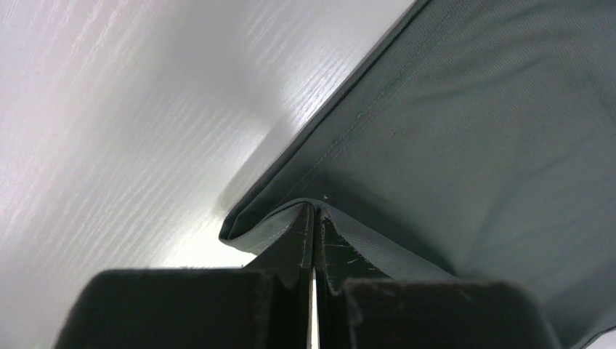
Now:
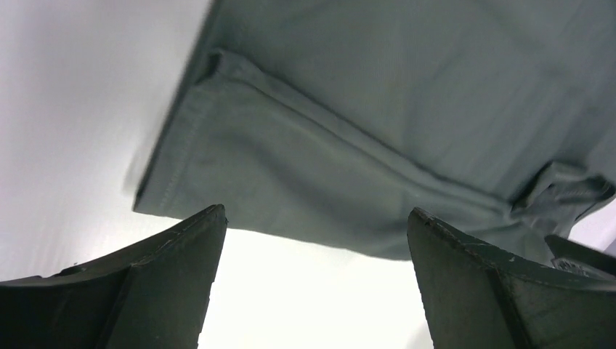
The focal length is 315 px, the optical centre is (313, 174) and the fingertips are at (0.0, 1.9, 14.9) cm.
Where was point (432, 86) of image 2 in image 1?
[530, 179]
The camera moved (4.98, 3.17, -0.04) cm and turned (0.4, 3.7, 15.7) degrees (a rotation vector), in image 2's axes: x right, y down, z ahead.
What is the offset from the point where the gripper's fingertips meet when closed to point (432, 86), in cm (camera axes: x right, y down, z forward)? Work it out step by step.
In image 1: (530, 179)
Lens distortion: small
Corrected for the turn = (530, 179) rotated by (-0.4, -3.7, -15.7) degrees = (495, 127)
Parallax in x = 495 - 432 = 63 px
Pixels from centre = 495 - 313 = 182 px
Depth = (focal length × move right - pixels from centre × move ahead) / parallax = (315 × 4.98 - 182 × (-0.04)) / 63 = (1568.7 - (-7.28)) / 63 = 1575.98 / 63 = 25.0 cm
Right of the camera = (x - centre x) × depth / focal length = (432 - 313) × 25.0 / 315 = 9.4 cm
Down from the camera = (y - centre y) × depth / focal length = (86 - 174) × 25.0 / 315 = -7.0 cm
Offset = (right, down, depth) - fingertips = (9.4, -7.0, 25.0) - (0.0, 1.9, 14.9) = (9.4, -8.9, 10.1) cm
Would the fingertips close on that exact spot? no
